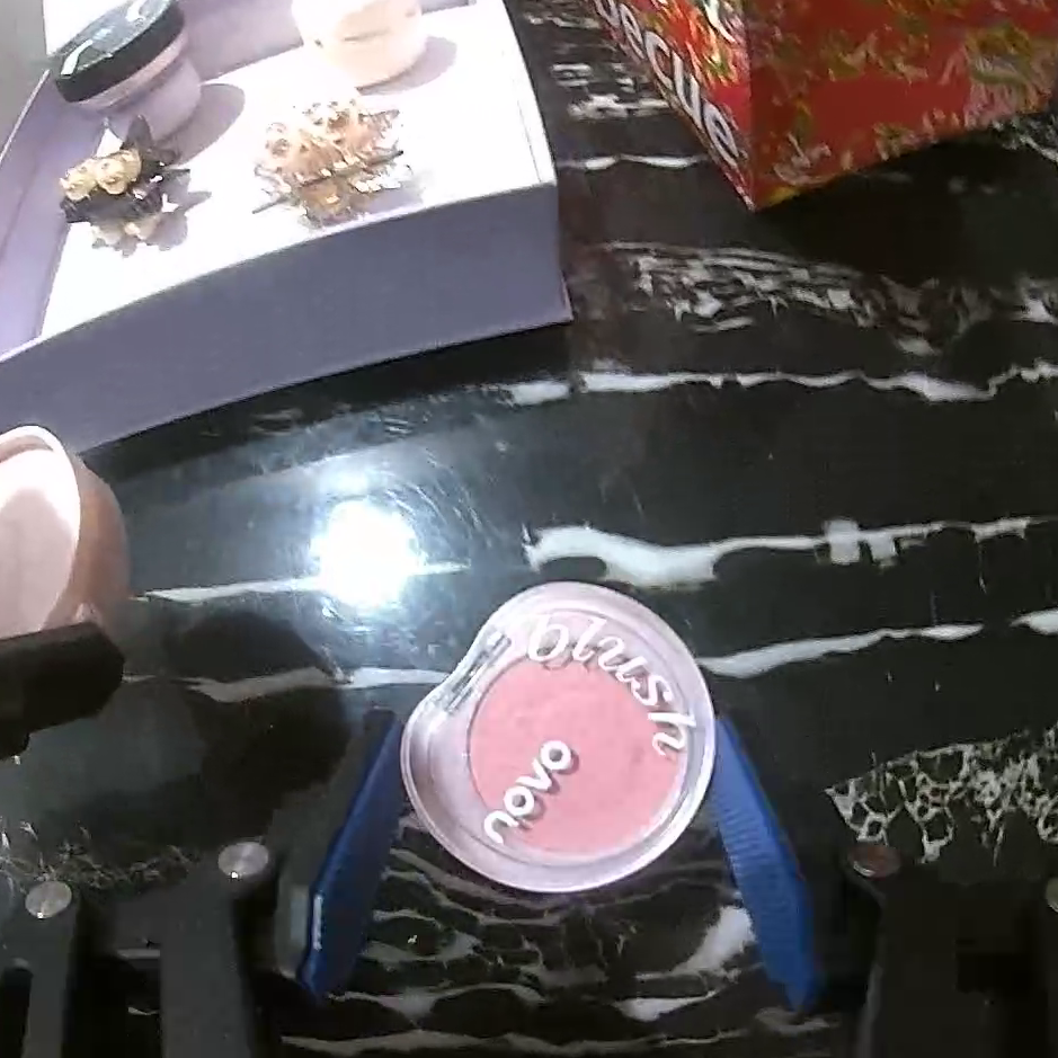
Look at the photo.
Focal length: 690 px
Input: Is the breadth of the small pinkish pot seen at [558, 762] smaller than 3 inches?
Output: yes
